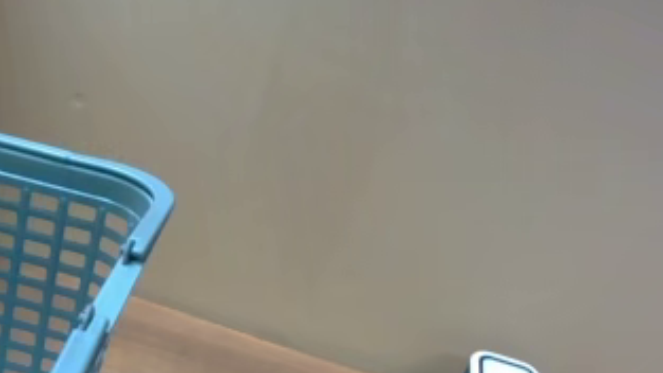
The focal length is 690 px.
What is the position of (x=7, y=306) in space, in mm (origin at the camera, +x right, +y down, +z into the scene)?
(-299, 110, 590)

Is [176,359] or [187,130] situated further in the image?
[187,130]

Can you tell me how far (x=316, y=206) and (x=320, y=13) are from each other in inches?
9.29

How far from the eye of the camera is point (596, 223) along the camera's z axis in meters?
0.880

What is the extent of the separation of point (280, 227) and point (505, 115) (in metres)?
0.301

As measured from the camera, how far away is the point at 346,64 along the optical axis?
85.0 cm

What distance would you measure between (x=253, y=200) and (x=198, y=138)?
0.354 ft

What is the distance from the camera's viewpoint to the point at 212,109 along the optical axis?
2.880 ft

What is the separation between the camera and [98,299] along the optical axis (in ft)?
1.227

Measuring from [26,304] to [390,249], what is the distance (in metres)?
0.477

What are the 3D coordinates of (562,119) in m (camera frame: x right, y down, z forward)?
(0.253, -0.072, 0.850)

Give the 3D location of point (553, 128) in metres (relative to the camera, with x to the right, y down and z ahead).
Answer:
(0.246, -0.063, 0.853)

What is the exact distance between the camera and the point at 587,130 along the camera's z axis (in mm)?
851

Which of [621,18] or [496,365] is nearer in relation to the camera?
[621,18]

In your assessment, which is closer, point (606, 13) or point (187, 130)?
point (606, 13)

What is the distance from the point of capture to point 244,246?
92.6 cm

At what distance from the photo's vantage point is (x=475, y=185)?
87.9cm

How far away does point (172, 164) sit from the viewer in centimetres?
90.2

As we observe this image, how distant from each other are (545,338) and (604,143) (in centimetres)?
25.3

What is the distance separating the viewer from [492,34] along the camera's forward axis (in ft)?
2.724

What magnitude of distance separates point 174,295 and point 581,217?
52.8 cm
